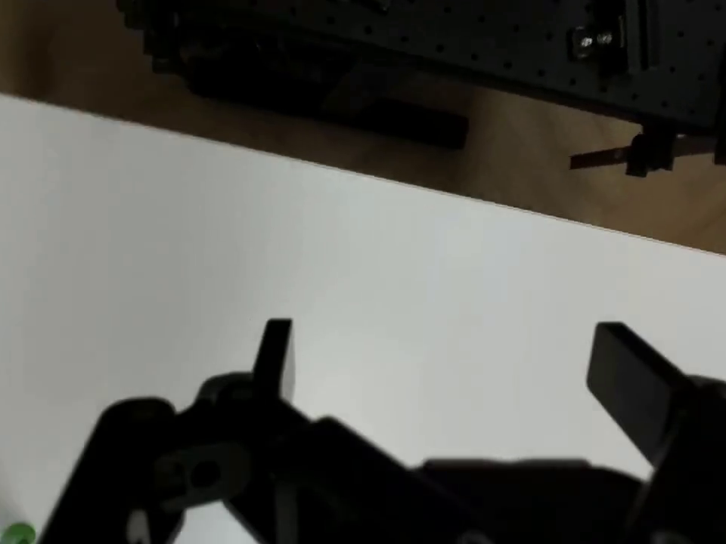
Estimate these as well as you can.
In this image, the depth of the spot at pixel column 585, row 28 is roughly 0.466 m.
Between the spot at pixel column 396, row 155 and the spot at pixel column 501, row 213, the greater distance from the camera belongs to the spot at pixel column 396, row 155.
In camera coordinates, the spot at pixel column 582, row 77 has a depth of 0.477 m.
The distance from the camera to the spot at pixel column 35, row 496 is 0.463 m.
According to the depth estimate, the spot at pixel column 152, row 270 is 0.453 m from the camera.
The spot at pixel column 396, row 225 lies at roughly 0.492 m from the camera.
